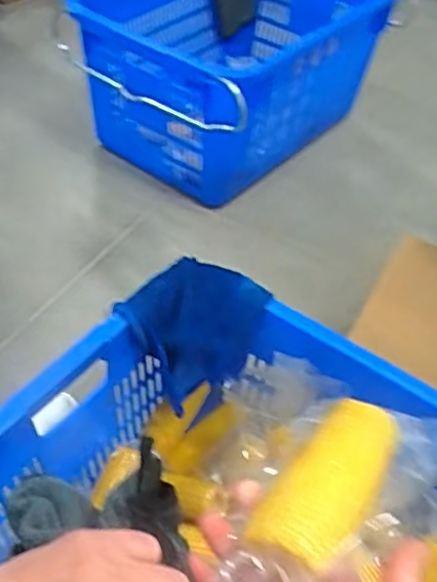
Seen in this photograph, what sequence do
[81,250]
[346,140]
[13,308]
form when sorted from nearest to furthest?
1. [13,308]
2. [81,250]
3. [346,140]

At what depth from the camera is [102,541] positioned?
10.83 inches

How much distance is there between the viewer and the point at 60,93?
141.6 cm

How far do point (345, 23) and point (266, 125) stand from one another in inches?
8.99

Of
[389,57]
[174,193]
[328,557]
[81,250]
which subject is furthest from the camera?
[389,57]

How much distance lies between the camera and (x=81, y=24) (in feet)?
3.769

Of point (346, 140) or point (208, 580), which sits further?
point (346, 140)

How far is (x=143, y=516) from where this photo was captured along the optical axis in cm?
32.1

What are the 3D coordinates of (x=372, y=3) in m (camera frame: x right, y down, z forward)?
(0.288, -0.541, 1.247)

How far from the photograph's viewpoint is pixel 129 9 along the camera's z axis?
1.305 metres

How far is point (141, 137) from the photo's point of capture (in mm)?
1286

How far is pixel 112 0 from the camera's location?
1.260 m

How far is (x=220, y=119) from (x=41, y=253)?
39.7 centimetres

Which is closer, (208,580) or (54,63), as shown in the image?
(208,580)

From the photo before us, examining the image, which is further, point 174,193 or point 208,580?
point 174,193

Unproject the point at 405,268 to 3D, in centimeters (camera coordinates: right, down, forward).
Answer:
(23.2, -2.6, 79.5)

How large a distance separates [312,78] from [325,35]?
0.074 metres

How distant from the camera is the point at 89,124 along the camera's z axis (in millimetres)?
1367

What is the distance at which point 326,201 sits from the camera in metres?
1.274

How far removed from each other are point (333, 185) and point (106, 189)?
0.473 m

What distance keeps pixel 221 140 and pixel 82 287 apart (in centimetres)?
37.8

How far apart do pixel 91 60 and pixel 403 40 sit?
1.009m

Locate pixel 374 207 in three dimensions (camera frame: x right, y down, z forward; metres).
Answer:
(0.311, -0.164, 1.287)
